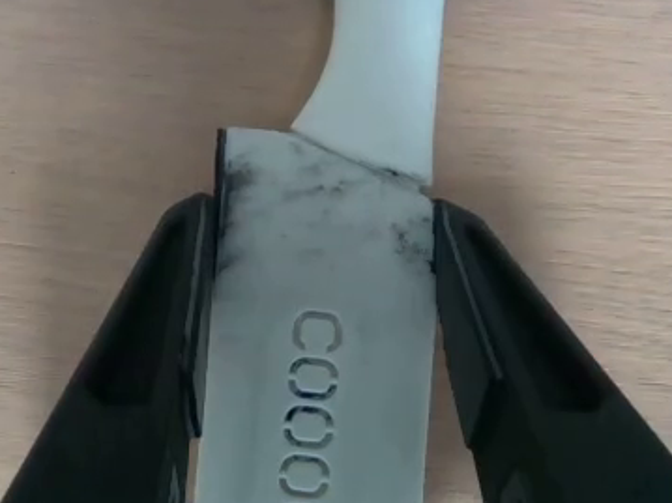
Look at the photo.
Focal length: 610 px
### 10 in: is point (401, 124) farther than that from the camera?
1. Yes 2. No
2

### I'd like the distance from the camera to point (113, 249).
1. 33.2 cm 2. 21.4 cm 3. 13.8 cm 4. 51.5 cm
3

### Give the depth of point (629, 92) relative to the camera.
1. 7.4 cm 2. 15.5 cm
2

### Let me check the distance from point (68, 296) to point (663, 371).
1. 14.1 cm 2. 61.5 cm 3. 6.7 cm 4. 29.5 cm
1

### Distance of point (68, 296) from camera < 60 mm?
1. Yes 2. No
2

